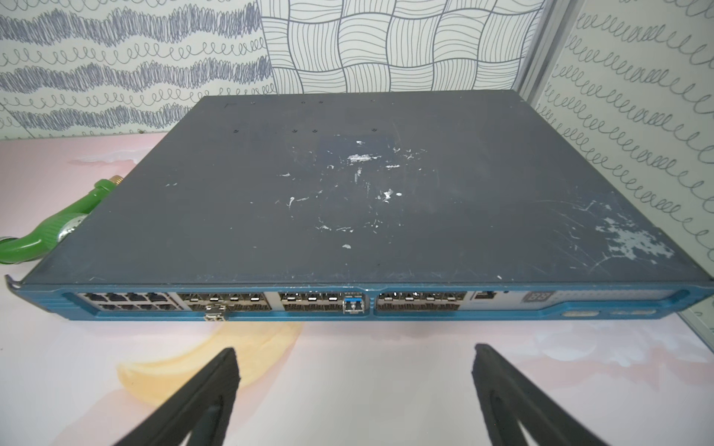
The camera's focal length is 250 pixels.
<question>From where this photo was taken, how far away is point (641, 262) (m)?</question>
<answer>0.167 m</answer>
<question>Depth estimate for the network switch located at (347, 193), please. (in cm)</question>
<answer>21.8 cm</answer>
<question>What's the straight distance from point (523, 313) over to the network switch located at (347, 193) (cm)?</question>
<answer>16.0 cm</answer>
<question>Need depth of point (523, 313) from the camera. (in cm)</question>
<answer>18.4 cm</answer>
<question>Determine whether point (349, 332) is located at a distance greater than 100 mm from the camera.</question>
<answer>yes</answer>
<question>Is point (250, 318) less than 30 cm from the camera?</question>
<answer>yes</answer>
